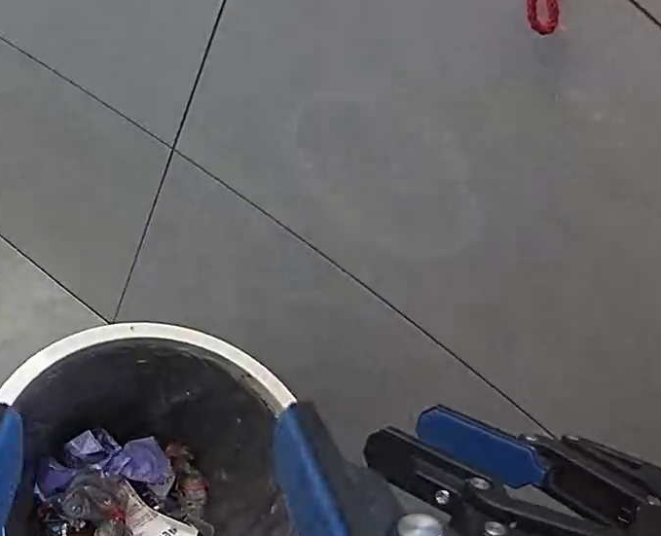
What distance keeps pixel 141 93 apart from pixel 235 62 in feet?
0.332

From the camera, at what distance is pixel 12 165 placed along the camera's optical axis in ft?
1.942

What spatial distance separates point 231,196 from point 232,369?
145 millimetres

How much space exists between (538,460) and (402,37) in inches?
9.98

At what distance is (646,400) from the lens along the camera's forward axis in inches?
16.94

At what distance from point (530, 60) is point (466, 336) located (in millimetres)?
227

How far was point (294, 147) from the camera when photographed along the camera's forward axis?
1.433 feet

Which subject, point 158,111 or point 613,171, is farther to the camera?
point 158,111

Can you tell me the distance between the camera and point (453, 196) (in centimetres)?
40.8

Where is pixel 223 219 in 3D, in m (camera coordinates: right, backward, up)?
(-0.092, -0.512, 0.042)

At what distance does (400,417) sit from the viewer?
0.573 m

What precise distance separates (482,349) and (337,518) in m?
0.410

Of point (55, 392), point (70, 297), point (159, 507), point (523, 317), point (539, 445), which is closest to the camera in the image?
point (539, 445)

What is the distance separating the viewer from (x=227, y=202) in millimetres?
498

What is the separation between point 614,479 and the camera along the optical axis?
209 mm

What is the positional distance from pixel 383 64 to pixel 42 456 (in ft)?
1.269

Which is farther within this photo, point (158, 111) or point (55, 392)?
point (158, 111)

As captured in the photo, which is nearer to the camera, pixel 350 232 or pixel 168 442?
pixel 350 232

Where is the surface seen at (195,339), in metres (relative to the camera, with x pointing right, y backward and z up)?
(-0.099, -0.432, -0.053)

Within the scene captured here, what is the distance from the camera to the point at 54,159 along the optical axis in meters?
0.557

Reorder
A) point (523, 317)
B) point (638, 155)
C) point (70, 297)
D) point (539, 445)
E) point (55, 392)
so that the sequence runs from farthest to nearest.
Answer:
point (70, 297) → point (523, 317) → point (55, 392) → point (638, 155) → point (539, 445)

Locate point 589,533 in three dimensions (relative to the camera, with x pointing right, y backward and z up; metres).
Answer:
(0.084, -0.158, -0.078)

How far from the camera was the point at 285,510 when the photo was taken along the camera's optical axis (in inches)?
17.00
